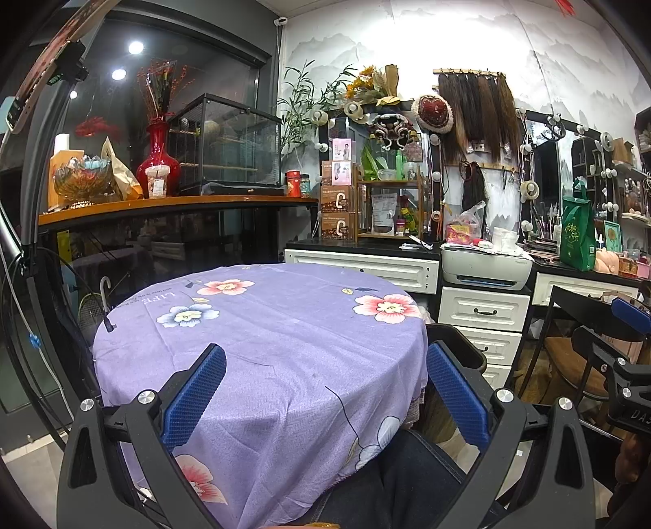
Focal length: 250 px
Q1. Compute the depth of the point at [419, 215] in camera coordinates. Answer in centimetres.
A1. 120 cm.

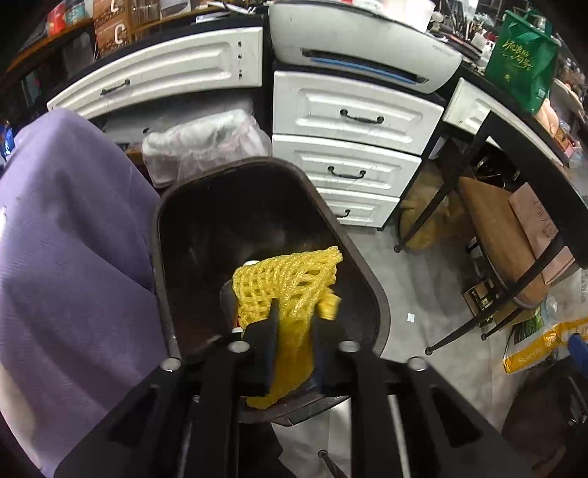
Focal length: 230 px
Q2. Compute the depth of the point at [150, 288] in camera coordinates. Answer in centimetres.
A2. 20 cm.

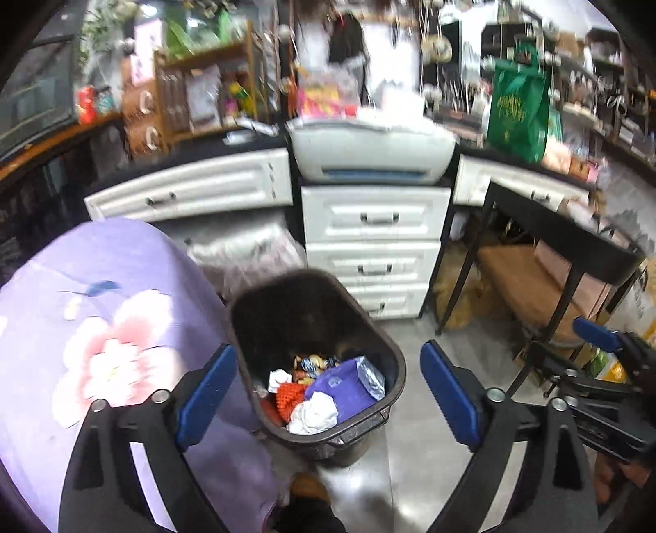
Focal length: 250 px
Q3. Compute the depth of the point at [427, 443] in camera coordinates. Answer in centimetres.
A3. 64 cm.

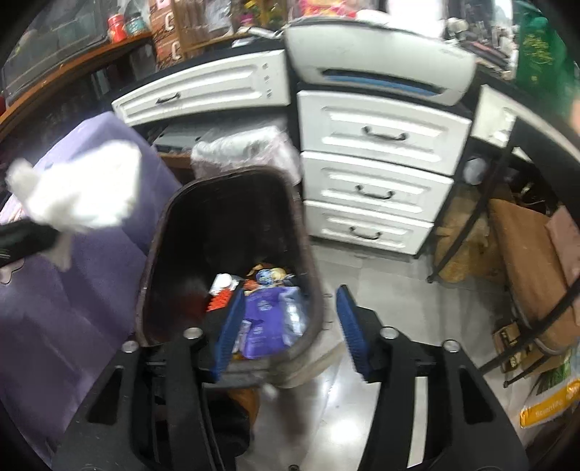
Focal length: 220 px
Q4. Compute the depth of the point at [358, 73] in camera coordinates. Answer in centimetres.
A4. 36 cm.

